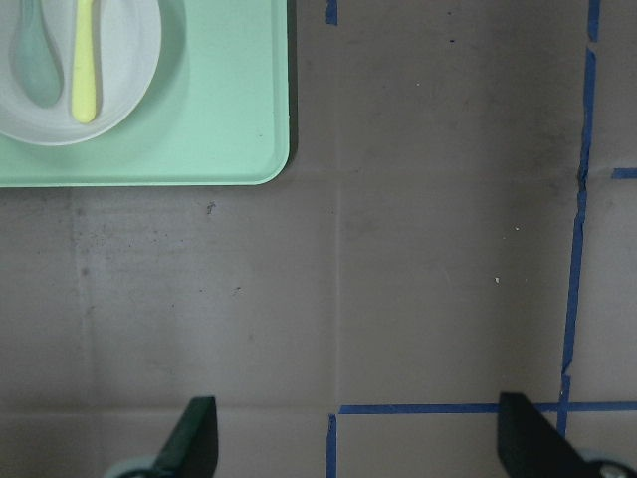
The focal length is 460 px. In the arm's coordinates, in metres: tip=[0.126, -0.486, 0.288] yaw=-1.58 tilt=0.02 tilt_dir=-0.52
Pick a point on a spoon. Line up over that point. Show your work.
Spoon: pixel (38, 74)
Going straight down, the gripper lands at: (333, 273)
Gap right in the image ~ -0.261 m
Gap up in the image ~ 0.190 m
Image right, in the arm's axes = (cos(yaw), sin(yaw)) = (cos(-1.58), sin(-1.58)) = (-0.009, -1.000)
Image up, in the arm's axes = (-sin(yaw), cos(yaw)) = (1.000, -0.009)
Move = gap right * image right + gap up * image up = -0.261 * (-0.009, -1.000) + 0.190 * (1.000, -0.009) = (0.192, 0.259) m
Goal = tip + move = (0.126, -0.486) + (0.192, 0.259) = (0.318, -0.227) m
Distance to move = sqrt(0.192**2 + 0.259**2) = 0.322 m
Already lined up (within 0.02 m)? 0.322 >= 0.02, so no
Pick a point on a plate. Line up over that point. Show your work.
Plate: pixel (126, 27)
Going straight down, the gripper lands at: (333, 273)
Gap right in the image ~ -0.178 m
Gap up in the image ~ 0.227 m
Image right, in the arm's axes = (cos(yaw), sin(yaw)) = (cos(-1.58), sin(-1.58)) = (-0.009, -1.000)
Image up, in the arm's axes = (-sin(yaw), cos(yaw)) = (1.000, -0.009)
Move = gap right * image right + gap up * image up = -0.178 * (-0.009, -1.000) + 0.227 * (1.000, -0.009) = (0.229, 0.176) m
Goal = tip + move = (0.126, -0.486) + (0.229, 0.176) = (0.355, -0.310) m
Distance to move = sqrt(0.229**2 + 0.176**2) = 0.289 m
Already lined up (within 0.02 m)? 0.289 >= 0.02, so no
